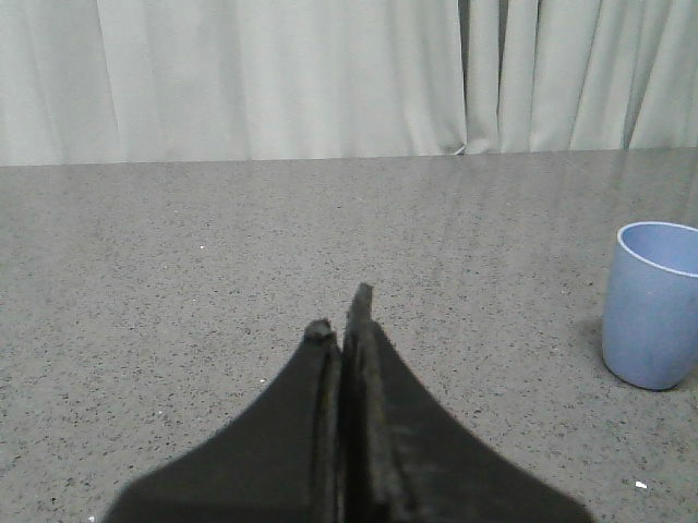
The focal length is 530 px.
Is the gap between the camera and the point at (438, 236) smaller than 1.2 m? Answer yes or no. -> yes
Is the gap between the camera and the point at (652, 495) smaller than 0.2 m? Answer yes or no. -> no
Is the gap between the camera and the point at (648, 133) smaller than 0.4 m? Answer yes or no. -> no
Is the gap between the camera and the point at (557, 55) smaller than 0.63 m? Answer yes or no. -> no
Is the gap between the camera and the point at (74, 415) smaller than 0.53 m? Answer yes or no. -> yes
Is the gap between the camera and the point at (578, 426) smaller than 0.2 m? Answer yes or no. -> no
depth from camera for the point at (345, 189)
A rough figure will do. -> The depth is 0.73 m.
